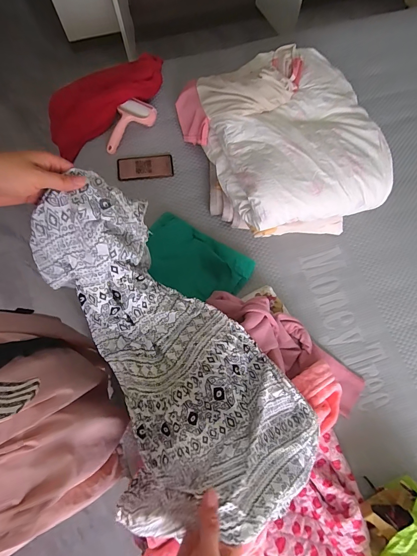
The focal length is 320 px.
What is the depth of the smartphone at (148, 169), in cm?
93.3
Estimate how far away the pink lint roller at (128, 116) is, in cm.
95.4
